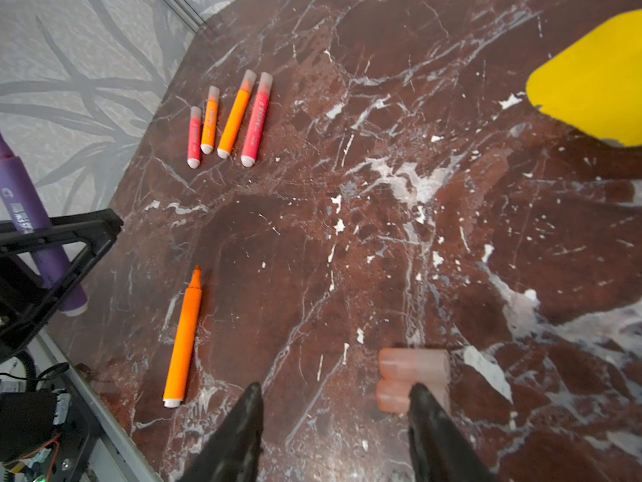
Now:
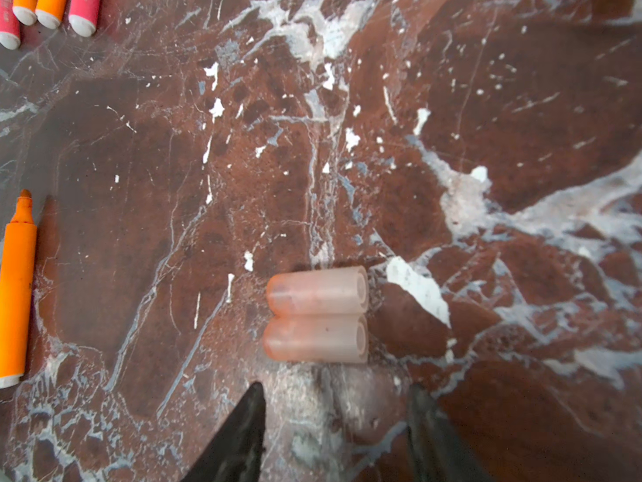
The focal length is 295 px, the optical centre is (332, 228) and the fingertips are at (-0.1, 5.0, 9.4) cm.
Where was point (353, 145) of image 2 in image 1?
[438, 263]
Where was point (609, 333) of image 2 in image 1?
[633, 422]
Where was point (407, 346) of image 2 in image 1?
[480, 413]
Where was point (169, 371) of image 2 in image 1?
[296, 411]
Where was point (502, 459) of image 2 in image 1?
out of view
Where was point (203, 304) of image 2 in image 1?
[324, 363]
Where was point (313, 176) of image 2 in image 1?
[409, 281]
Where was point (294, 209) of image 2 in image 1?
[395, 302]
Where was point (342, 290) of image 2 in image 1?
[432, 365]
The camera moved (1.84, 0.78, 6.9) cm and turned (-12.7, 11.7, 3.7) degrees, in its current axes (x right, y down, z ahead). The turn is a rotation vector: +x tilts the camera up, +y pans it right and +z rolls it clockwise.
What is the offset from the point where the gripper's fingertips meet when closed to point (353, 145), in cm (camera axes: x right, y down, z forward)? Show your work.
In image 1: (438, 263)
Lens distortion: small, but non-square pixels can throw off triangulation
Depth ~ 12.3 cm
Right of the camera ~ 0.9 cm
Down from the camera ~ -3.2 cm
Offset = (right, down, depth) - fingertips = (0.9, -3.2, 12.3) - (-0.1, 5.0, 9.4) = (1.0, -8.2, 2.9) cm
Between the fingers? no
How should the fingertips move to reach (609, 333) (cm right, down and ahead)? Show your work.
In image 1: (633, 422)
Lens distortion: small
Corrected for the turn = (633, 422) rotated by (12.7, -11.7, -3.7) degrees = (517, 305)
Parallax in x = 517 - 609 = -92 px
Pixels from centre = 517 - 332 = 185 px
Depth = (focal length * move right - pixels from centre * move ahead) / parallax = (295 * 1.84 - 185 * 6.9) / (-92) = (542.8 - 1276.5) / (-92) = -733.7 / (-92) = 8.0 cm
Right of the camera ~ 7.6 cm
Down from the camera ~ 2.7 cm
Offset = (right, down, depth) - fingertips = (7.6, 2.7, 8.0) - (-0.1, 5.0, 9.4) = (7.7, -2.3, -1.4) cm
Between the fingers? no
